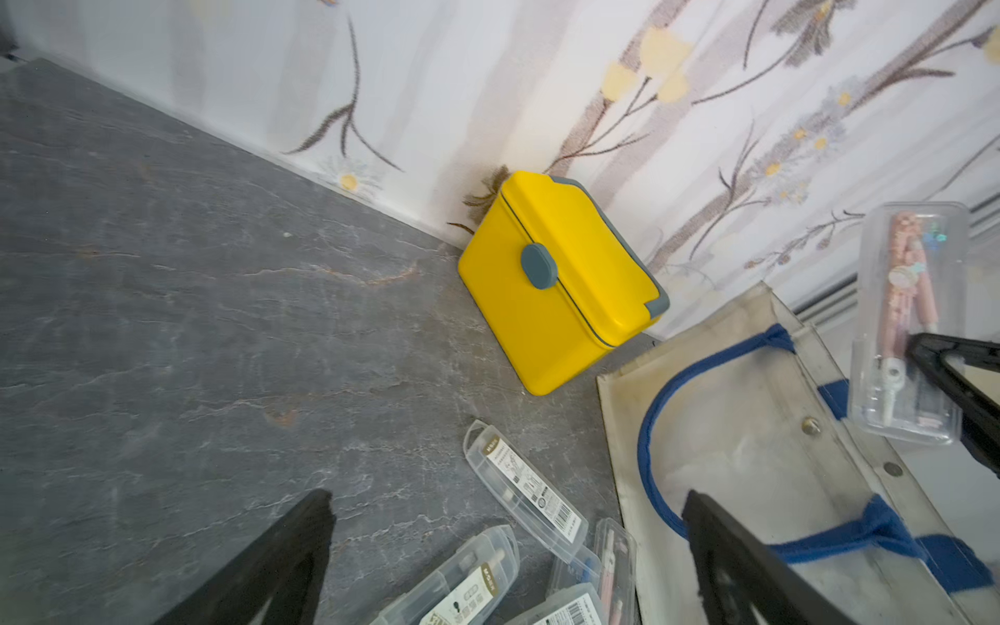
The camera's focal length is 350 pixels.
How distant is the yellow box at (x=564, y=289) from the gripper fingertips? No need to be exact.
approx 27 cm

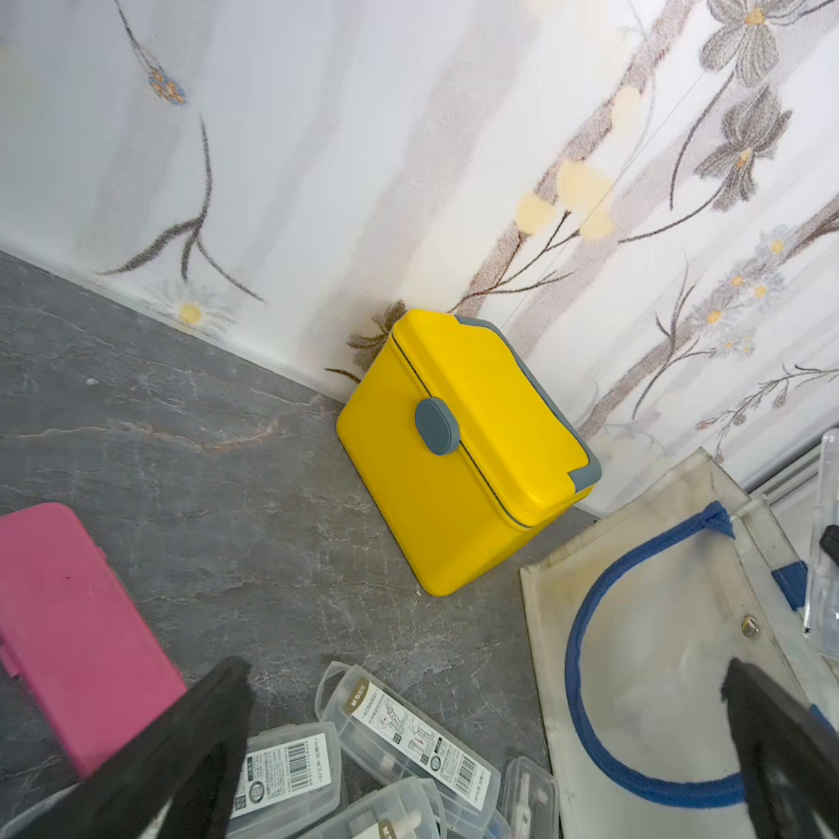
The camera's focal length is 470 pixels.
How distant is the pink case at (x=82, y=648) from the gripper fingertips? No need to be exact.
approx 26 cm

